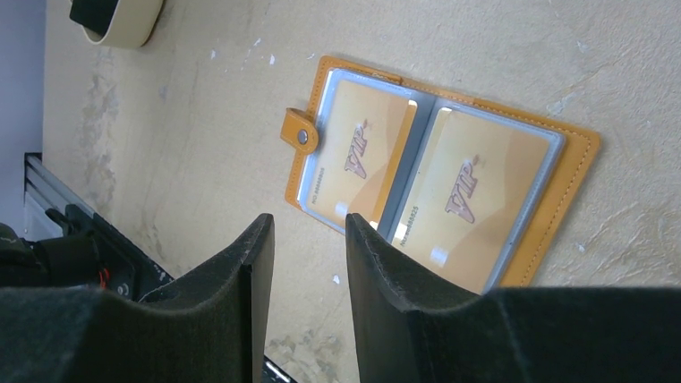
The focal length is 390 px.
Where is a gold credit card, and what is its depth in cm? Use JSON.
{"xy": [483, 160], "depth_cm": 18.8}
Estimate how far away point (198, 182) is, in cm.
35.7
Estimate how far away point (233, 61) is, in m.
0.31
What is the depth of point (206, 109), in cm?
34.0
